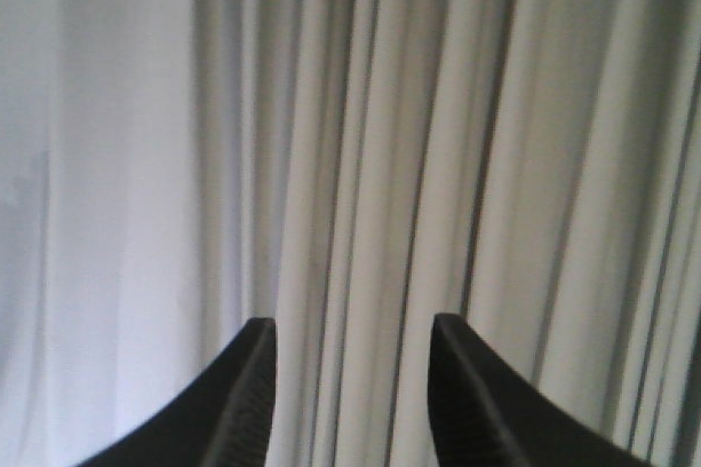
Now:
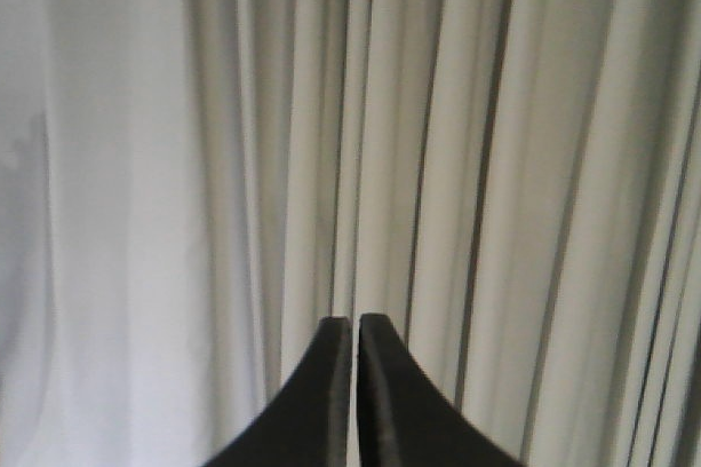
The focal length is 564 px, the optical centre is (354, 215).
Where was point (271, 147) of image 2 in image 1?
[269, 191]
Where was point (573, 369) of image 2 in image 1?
hidden
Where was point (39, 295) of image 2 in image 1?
[29, 331]
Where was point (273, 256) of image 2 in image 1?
[266, 300]
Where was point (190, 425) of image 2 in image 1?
out of view
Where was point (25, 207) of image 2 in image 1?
[21, 243]
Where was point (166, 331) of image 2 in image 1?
[155, 372]
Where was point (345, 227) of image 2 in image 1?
[339, 273]
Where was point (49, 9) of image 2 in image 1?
[59, 53]
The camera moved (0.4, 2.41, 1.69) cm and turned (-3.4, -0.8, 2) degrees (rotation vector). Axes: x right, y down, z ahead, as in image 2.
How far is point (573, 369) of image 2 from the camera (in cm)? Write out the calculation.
Match in image 1: hidden, so can't triangulate
Estimated depth: about 104.3 cm
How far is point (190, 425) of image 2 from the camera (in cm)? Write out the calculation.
Match in image 1: out of view, so can't triangulate
Estimated depth: about 101.4 cm
